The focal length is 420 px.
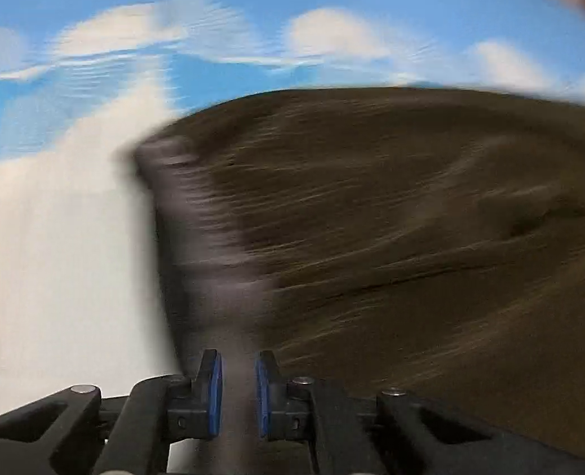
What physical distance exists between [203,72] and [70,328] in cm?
30.7

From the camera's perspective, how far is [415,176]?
1.182 ft

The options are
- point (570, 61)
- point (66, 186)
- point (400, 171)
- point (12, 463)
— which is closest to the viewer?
point (12, 463)

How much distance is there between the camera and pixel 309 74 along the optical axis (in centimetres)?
46.1

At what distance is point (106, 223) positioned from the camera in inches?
11.75

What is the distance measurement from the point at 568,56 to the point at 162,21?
841 mm

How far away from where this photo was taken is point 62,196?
0.305 metres

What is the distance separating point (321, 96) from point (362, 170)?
101 millimetres

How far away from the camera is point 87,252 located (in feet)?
0.922

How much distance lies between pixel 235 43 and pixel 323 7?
0.655 ft

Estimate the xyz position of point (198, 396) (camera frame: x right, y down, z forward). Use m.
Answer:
(-0.024, 0.041, 0.101)

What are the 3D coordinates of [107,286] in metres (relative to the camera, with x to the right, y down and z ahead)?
(-0.127, 0.033, 0.270)

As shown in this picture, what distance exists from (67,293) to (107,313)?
1.34 inches

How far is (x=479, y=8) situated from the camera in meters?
0.745

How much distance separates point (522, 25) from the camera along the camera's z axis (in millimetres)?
760

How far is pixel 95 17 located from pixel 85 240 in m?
0.382

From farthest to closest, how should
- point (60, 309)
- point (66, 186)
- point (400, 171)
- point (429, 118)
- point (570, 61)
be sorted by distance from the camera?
point (570, 61), point (429, 118), point (400, 171), point (66, 186), point (60, 309)

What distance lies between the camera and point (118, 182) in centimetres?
32.3

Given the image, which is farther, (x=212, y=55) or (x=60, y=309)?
(x=212, y=55)

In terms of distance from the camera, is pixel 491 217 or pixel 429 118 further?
pixel 429 118

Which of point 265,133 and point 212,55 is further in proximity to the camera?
point 212,55

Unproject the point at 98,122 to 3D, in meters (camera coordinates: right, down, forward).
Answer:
(-0.181, -0.112, 0.359)

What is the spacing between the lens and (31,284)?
0.257 metres
